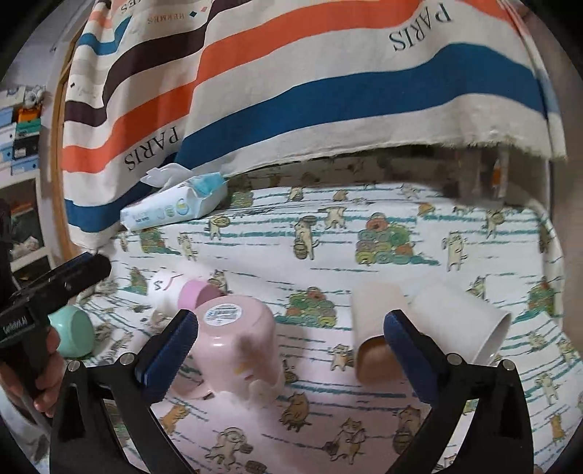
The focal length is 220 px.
From this vantage point, how far off is the white cup at (x=462, y=320)? Round it. Tell me briefly. 15 centimeters from the camera.
If I'm looking through this camera, how far away is the beige cup at (x=375, y=327)? Round it. Tell me briefly. Looks like 18 centimeters.
Estimate how far from the lens the pale pink cup at (x=237, y=350) is. Round it. Tell me briefly. Roughly 15 centimeters.
Checking: how far is the surface at (x=175, y=168) from my camera right now? Round it. Tell me briefly. About 34 centimeters from the camera.
What's the range from the camera to the surface at (x=299, y=255)? Round it. Tell me briefly. Roughly 29 centimeters.
